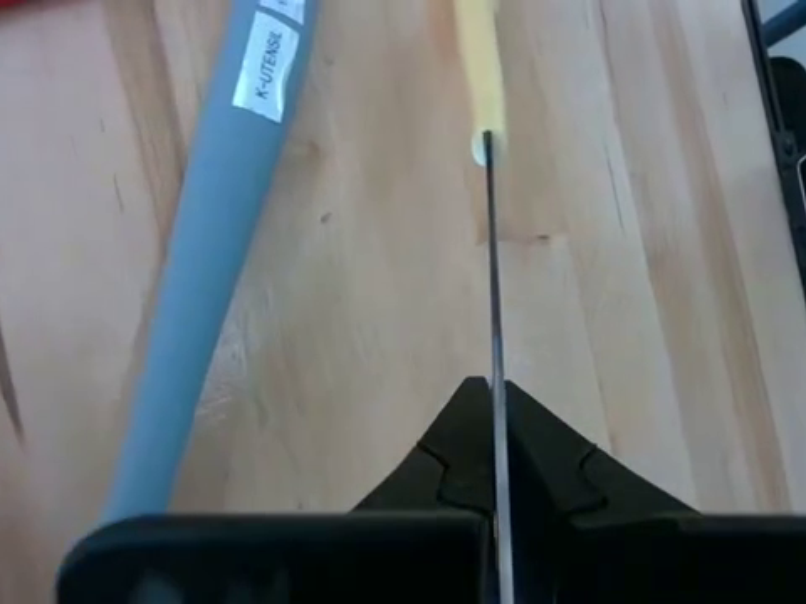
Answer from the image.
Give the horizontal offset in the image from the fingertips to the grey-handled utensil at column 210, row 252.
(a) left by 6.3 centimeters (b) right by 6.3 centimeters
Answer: (a)
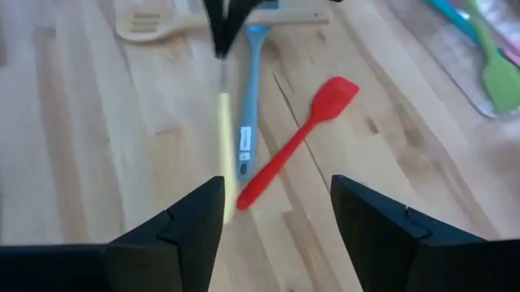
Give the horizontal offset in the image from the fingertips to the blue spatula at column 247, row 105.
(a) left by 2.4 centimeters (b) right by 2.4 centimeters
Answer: (a)
